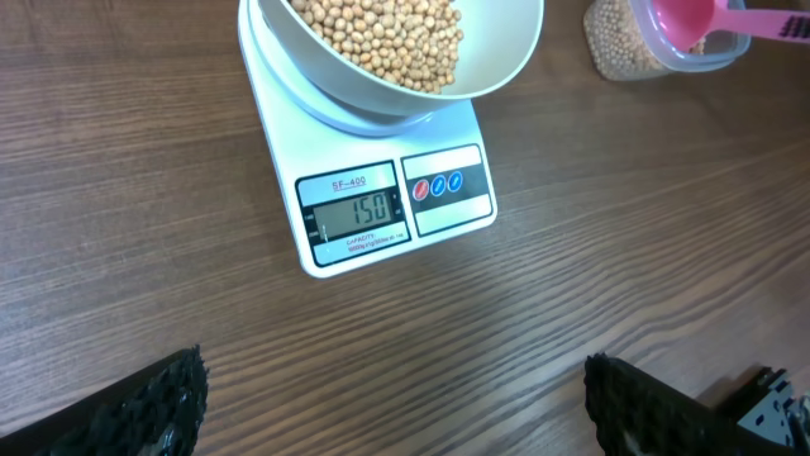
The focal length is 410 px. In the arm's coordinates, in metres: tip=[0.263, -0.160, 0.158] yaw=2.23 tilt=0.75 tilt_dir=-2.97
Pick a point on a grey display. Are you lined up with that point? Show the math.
Grey display: at (361, 213)
Going straight down, the gripper lands at: (291, 332)
Gap right in the image ~ 0.036 m
Gap up in the image ~ 0.074 m
Image right, in the arm's axes = (cos(yaw), sin(yaw)) = (cos(2.23), sin(2.23)) = (-0.612, 0.790)
Image up, in the arm's axes = (-sin(yaw), cos(yaw)) = (-0.790, -0.612)
Move = gap right * image right + gap up * image up = 0.036 * (-0.612, 0.790) + 0.074 * (-0.790, -0.612) = (-0.080, -0.017) m
New position = tip + move = (0.263, -0.160) + (-0.080, -0.017) = (0.183, -0.177) m
Length of the move = sqrt((-0.080)**2 + (-0.017)**2) = 0.082 m
Lined up (within 0.02 m)? 0.082 >= 0.02, so no
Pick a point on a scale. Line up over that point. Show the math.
Scale: at (386, 179)
Going straight down, the gripper lands at: (291, 332)
Gap right in the image ~ 0.052 m
Gap up in the image ~ 0.099 m
Image right, in the arm's axes = (cos(yaw), sin(yaw)) = (cos(2.23), sin(2.23)) = (-0.612, 0.790)
Image up, in the arm's axes = (-sin(yaw), cos(yaw)) = (-0.790, -0.612)
Move = gap right * image right + gap up * image up = 0.052 * (-0.612, 0.790) + 0.099 * (-0.790, -0.612) = (-0.110, -0.020) m
New position = tip + move = (0.263, -0.160) + (-0.110, -0.020) = (0.153, -0.180) m
Length of the move = sqrt((-0.110)**2 + (-0.020)**2) = 0.112 m
Lined up before moving (within 0.02 m)? 0.112 >= 0.02, so no
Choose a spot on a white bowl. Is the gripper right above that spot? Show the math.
White bowl: at (501, 23)
Going straight down, the gripper lands at: (291, 332)
Gap right in the image ~ 0.106 m
Gap up in the image ~ 0.192 m
Image right, in the arm's axes = (cos(yaw), sin(yaw)) = (cos(2.23), sin(2.23)) = (-0.612, 0.790)
Image up, in the arm's axes = (-sin(yaw), cos(yaw)) = (-0.790, -0.612)
Move = gap right * image right + gap up * image up = 0.106 * (-0.612, 0.790) + 0.192 * (-0.790, -0.612) = (-0.217, -0.034) m
New position = tip + move = (0.263, -0.160) + (-0.217, -0.034) = (0.046, -0.194) m
Length of the move = sqrt((-0.217)**2 + (-0.034)**2) = 0.220 m
Lined up (within 0.02 m)? 0.220 >= 0.02, so no
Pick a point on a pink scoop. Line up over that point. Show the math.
Pink scoop: at (782, 29)
Going straight down, the gripper lands at: (291, 332)
Gap right in the image ~ 0.352 m
Gap up in the image ~ 0.237 m
Image right, in the arm's axes = (cos(yaw), sin(yaw)) = (cos(2.23), sin(2.23)) = (-0.612, 0.790)
Image up, in the arm's axes = (-sin(yaw), cos(yaw)) = (-0.790, -0.612)
Move = gap right * image right + gap up * image up = 0.352 * (-0.612, 0.790) + 0.237 * (-0.790, -0.612) = (-0.403, 0.133) m
New position = tip + move = (0.263, -0.160) + (-0.403, 0.133) = (-0.140, -0.027) m
Length of the move = sqrt((-0.403)**2 + 0.133**2) = 0.424 m
Lined up before moving (within 0.02 m)? 0.424 >= 0.02, so no
